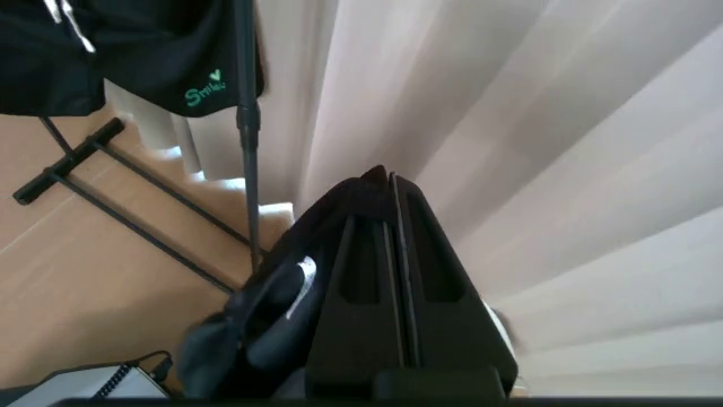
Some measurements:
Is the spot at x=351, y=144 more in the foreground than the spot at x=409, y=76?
no
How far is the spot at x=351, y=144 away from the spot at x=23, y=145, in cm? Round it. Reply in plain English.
Approximately 122 cm.
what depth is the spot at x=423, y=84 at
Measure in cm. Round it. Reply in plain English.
The camera is 63 cm from the spot at x=423, y=84.
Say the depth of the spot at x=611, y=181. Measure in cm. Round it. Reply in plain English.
About 54 cm.
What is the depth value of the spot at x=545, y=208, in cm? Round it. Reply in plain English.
Maybe 65 cm.
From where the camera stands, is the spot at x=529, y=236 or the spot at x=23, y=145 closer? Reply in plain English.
The spot at x=529, y=236, it seems.
